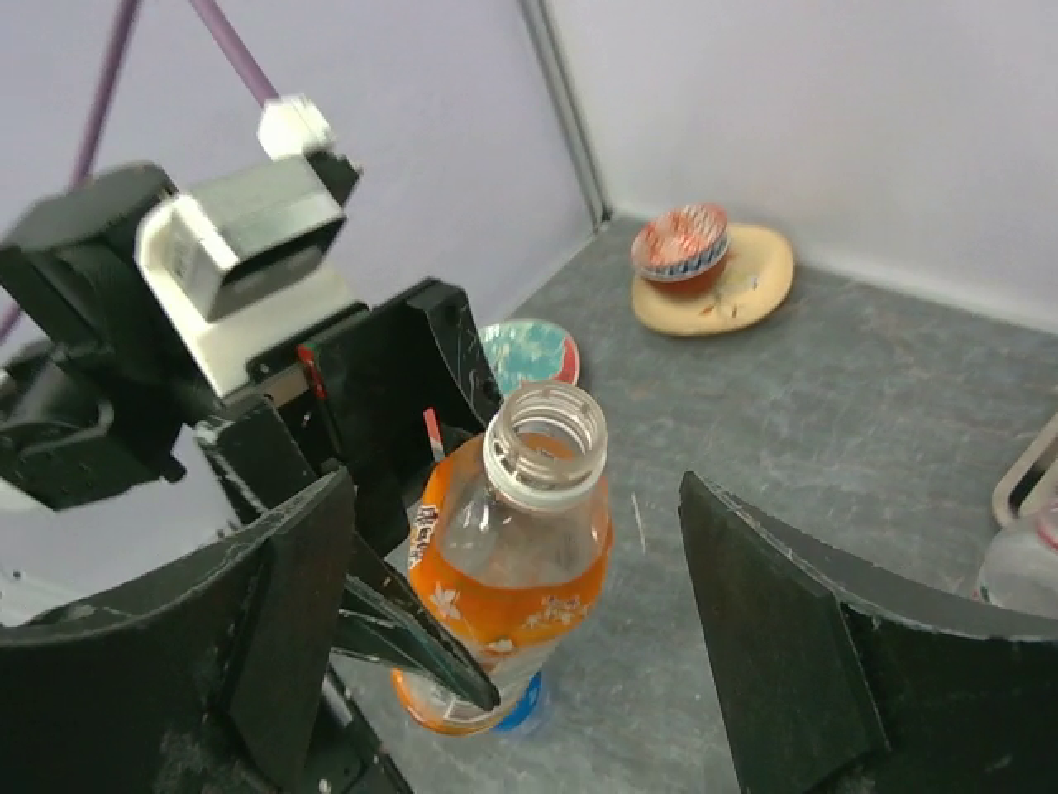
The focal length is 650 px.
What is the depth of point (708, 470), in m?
0.644
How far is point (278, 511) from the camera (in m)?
0.118
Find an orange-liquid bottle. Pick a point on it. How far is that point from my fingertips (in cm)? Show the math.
Where the fingertips would meet: pixel (517, 488), depth ~ 14.9 cm
Orange-liquid bottle: pixel (513, 533), depth ~ 16.8 cm
Ahead = object depth - fingertip depth = 16.8 - 14.9 = 1.9 cm
Right of the fingertips ~ -0.1 cm
Down from the fingertips ~ 1.4 cm
Straight-line distance = sqrt(ahead**2 + right**2 + down**2) = sqrt(1.9**2 + (-0.1)**2 + 1.4**2) = 2.4 cm
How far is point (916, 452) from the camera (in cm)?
58.4
